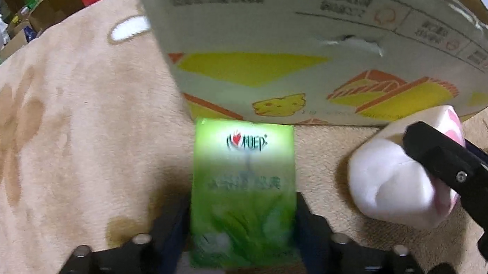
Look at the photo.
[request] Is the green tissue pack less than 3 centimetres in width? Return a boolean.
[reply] false
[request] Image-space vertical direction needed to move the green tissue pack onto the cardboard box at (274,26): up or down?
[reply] up
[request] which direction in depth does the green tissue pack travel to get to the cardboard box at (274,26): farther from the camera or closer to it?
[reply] closer
